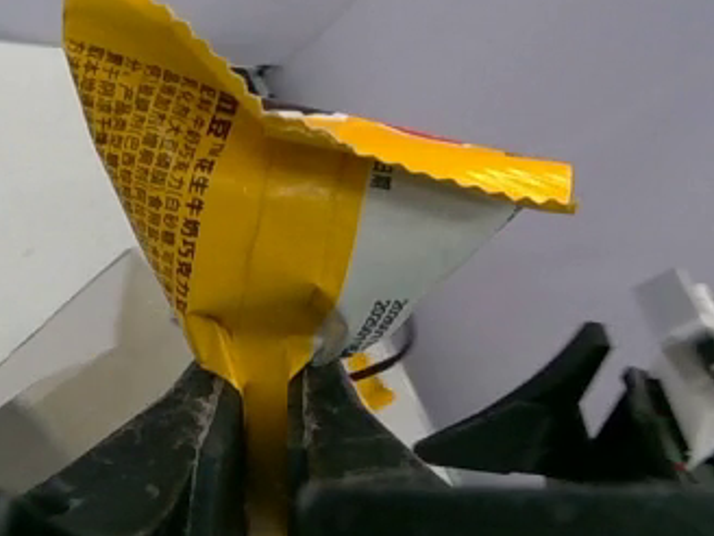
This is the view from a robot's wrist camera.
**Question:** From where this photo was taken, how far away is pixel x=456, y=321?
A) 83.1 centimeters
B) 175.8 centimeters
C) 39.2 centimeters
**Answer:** A

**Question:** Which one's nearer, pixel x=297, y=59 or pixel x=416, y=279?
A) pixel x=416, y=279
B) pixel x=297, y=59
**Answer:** A

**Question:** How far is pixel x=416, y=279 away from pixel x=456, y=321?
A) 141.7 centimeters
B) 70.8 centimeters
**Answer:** B

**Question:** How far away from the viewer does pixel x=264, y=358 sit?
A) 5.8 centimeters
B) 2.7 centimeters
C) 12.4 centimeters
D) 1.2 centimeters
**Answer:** C

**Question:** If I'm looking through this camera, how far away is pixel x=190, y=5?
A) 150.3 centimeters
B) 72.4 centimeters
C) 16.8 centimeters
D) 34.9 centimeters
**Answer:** B

